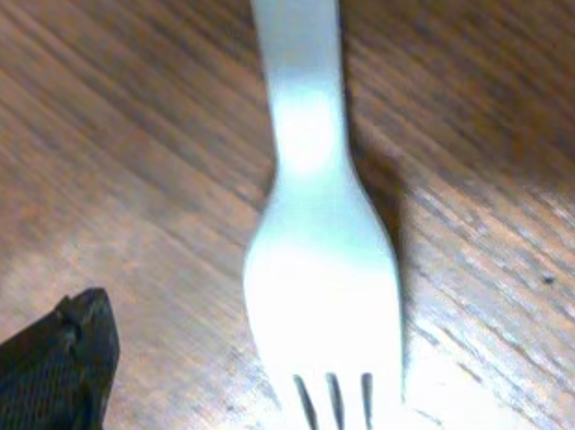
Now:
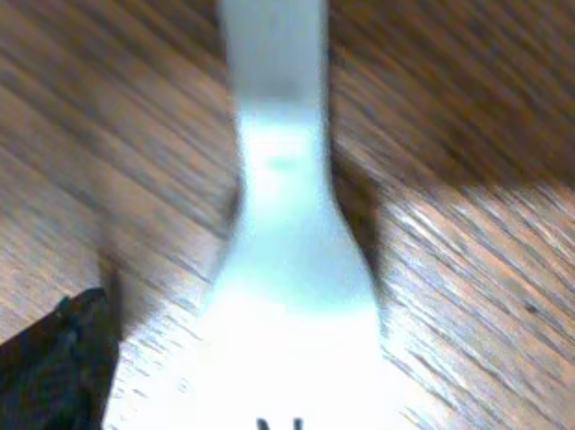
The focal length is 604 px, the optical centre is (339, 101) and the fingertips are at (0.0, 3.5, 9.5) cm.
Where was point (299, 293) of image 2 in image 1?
[326, 258]
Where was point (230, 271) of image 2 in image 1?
[263, 240]
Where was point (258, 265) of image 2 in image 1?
[287, 234]
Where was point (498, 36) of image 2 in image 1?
[491, 23]
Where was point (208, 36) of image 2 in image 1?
[249, 38]
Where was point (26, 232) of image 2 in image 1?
[106, 212]
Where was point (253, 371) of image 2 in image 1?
[286, 330]
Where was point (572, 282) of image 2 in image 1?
out of view
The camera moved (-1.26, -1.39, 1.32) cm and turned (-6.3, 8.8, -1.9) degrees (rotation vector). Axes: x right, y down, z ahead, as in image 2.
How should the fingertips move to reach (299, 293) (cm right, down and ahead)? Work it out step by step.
Same point in image 1: (326, 258)
Lens distortion: small
Without the rotation = (326, 258) rotated by (6.3, -8.8, 1.9) degrees = (229, 189)
Parallax in y = 189 - 293 = -104 px
Pixels from centre = 189 - 101 = 88 px
Depth = (focal length × move down - pixels from centre × move ahead) / parallax = (604 × (-1.39) - 88 × 1.32) / (-104) = (-839.56 - 116.16) / (-104) = -955.72 / (-104) = 9.2 cm
Right of the camera = (x - centre x) × depth / focal length = (299 - 339) × 9.2 / 604 = -0.6 cm
Down from the camera = (y - centre y) × depth / focal length = (293 - 101) × 9.2 / 604 = 2.9 cm
From the fingertips = (right, down, depth) - fingertips = (-0.6, 2.9, 9.2) - (0.0, 3.5, 9.5) = (-0.6, -0.6, -0.3) cm
Between the fingers? yes
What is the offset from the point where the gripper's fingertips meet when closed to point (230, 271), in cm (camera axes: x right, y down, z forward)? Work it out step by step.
Same point in image 1: (263, 240)
Lens distortion: small
Without the rotation = (263, 240) rotated by (6.3, -8.8, 1.9) degrees = (165, 171)
Parallax in y = 171 - 271 = -100 px
Pixels from centre = 171 - 101 = 70 px
Depth = (focal length × move down - pixels from centre × move ahead) / parallax = (604 × (-1.39) - 70 × 1.32) / (-100) = (-839.56 - 92.4) / (-100) = -931.96 / (-100) = 9.3 cm
Right of the camera = (x - centre x) × depth / focal length = (230 - 339) × 9.3 / 604 = -1.7 cm
Down from the camera = (y - centre y) × depth / focal length = (271 - 101) × 9.3 / 604 = 2.6 cm
From the fingertips = (right, down, depth) - fingertips = (-1.7, 2.6, 9.3) - (0.0, 3.5, 9.5) = (-1.7, -0.9, -0.2) cm
Between the fingers? yes
